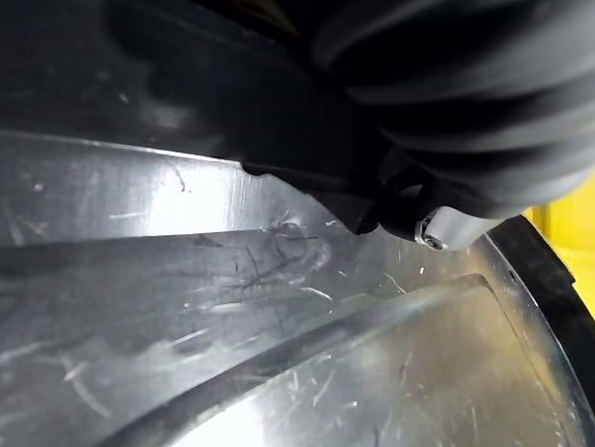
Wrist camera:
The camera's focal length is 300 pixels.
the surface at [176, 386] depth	2.5 inches
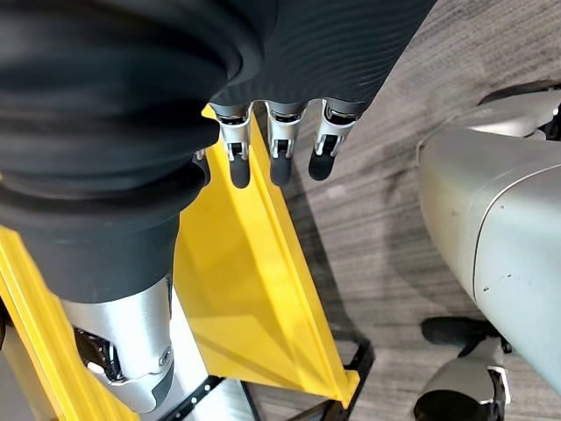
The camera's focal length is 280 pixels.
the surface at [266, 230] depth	19.2 inches
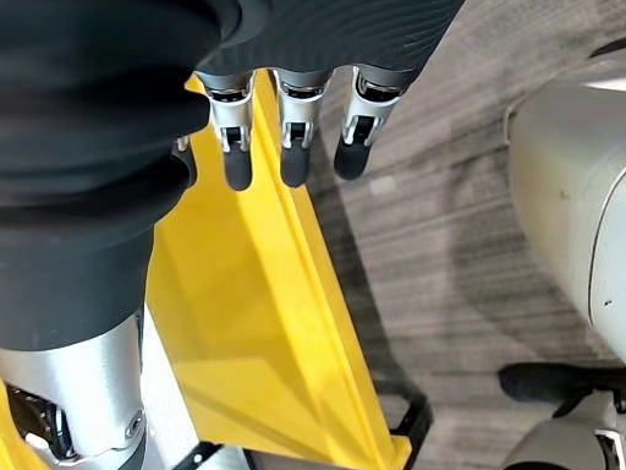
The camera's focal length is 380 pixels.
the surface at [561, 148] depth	8.4 inches
